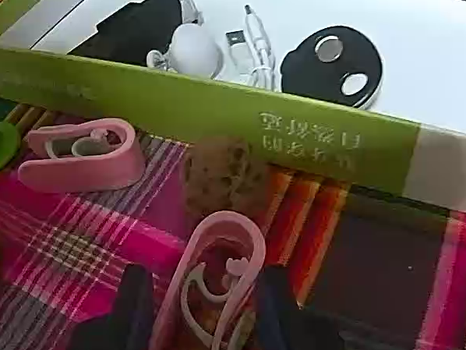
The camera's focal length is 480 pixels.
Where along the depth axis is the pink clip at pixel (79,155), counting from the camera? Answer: 177 mm.
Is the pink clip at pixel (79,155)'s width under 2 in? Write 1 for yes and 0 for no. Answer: 1
